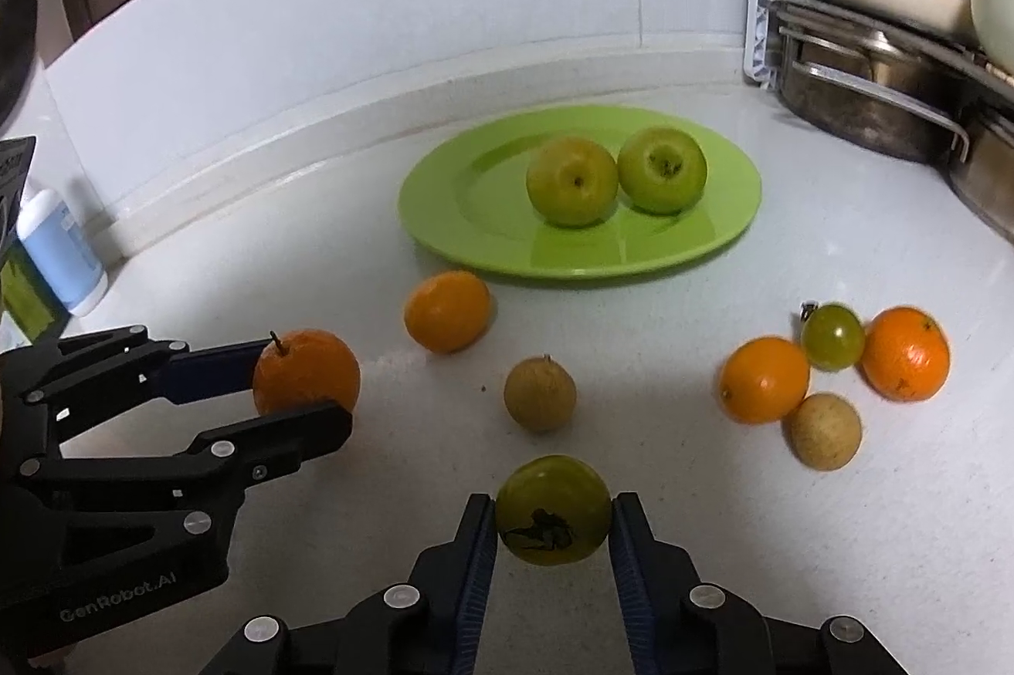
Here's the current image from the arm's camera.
Side to side, the width of the green fruit at pixel x=551, y=511 is about 28 mm.
Looking through the camera, the green apple at pixel x=573, y=173 is about 219 mm away.
The camera is separated from the green fruit at pixel x=551, y=511 by 109 mm.
A straight line from the green apple at pixel x=573, y=173 to the green fruit at pixel x=551, y=511 would be 173 mm long.
From the viewpoint of this photo, the green plate at pixel x=466, y=204 is 271 mm away.
